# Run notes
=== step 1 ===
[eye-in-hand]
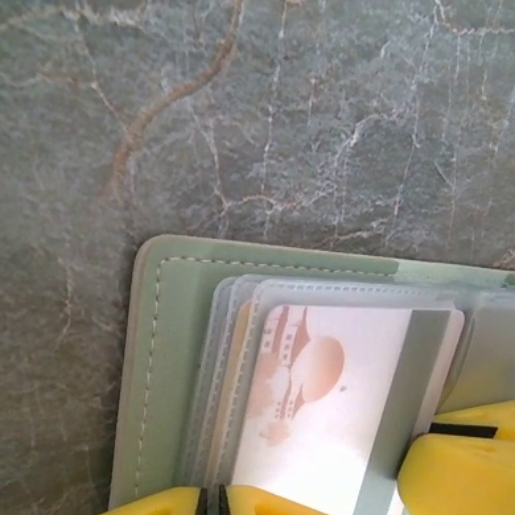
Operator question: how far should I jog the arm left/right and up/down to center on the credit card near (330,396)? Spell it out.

right: twenty-three millimetres, up: thirteen millimetres

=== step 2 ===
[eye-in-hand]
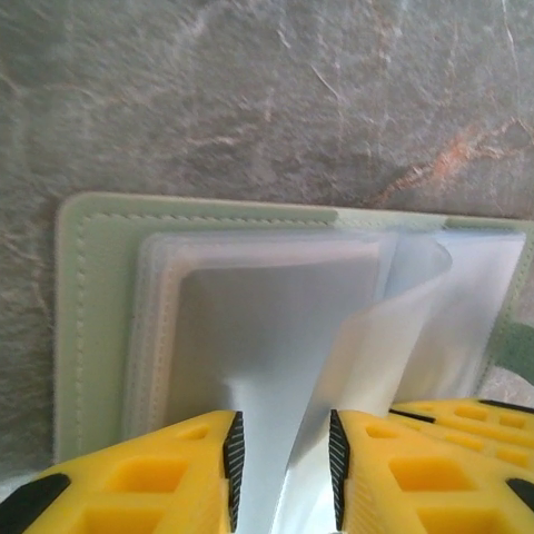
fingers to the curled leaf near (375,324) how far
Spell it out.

forty-three millimetres

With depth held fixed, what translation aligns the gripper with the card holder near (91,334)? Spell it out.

left: thirty-seven millimetres, up: twenty-five millimetres

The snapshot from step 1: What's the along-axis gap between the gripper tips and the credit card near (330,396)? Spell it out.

seventeen millimetres

